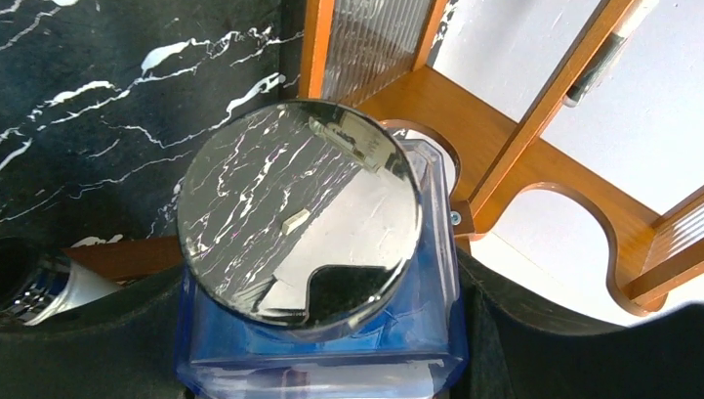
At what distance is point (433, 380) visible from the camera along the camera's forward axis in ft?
0.305

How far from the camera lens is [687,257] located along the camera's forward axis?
275 millimetres

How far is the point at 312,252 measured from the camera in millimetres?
75

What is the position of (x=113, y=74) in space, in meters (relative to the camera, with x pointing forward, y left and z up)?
(0.190, 0.108, 0.056)

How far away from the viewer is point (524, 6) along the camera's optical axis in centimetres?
46.1

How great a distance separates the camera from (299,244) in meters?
0.076

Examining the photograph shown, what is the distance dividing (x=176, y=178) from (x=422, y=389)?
0.226m

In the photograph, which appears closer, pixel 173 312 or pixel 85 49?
pixel 173 312

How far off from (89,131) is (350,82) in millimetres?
226

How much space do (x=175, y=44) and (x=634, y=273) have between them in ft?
1.171

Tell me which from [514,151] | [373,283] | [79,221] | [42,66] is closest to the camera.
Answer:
[373,283]

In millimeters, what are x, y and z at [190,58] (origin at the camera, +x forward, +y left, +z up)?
(220, 84, 74)

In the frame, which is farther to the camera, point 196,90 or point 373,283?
point 196,90

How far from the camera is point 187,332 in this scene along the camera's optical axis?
0.291ft

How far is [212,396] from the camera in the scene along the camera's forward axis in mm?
97

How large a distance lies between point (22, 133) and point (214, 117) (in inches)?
4.17

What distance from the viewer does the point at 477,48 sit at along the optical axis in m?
0.524

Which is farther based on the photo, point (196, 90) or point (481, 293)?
point (196, 90)

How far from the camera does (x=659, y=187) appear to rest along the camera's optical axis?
487mm

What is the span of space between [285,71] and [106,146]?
0.422 feet

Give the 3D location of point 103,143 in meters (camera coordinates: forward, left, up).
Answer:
(0.210, 0.123, 0.028)

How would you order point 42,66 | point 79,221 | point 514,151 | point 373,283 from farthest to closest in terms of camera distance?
point 514,151, point 79,221, point 42,66, point 373,283

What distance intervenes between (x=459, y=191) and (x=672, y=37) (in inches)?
10.75
